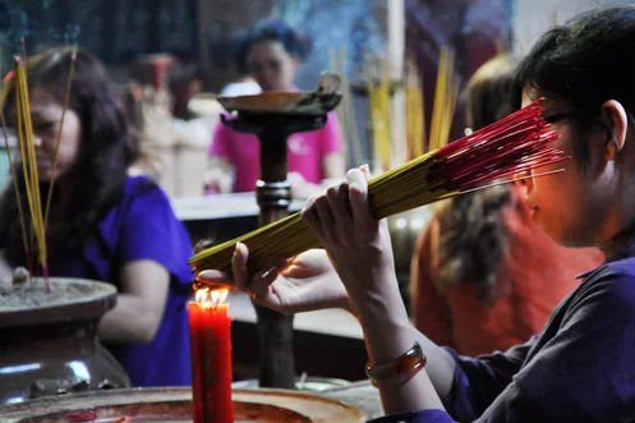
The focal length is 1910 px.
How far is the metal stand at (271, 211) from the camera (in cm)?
246.9
